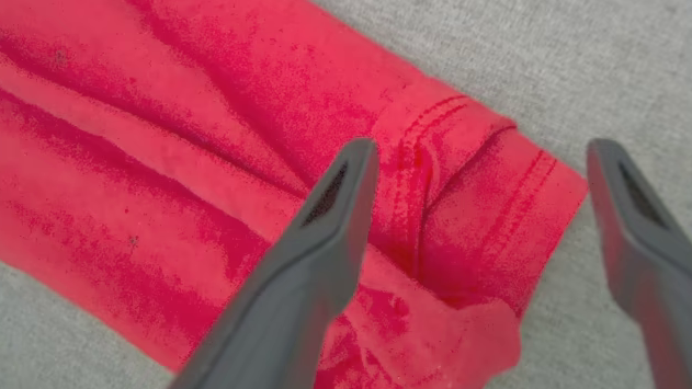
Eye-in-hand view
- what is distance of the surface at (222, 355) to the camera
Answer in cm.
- Roughly 7.3 cm
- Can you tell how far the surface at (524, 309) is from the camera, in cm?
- Roughly 16.4 cm
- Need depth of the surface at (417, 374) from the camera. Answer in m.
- Roughly 0.149 m
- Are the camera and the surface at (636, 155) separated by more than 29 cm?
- Nope
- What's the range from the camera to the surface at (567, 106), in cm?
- Roughly 15.9 cm
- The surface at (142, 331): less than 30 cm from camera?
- Yep
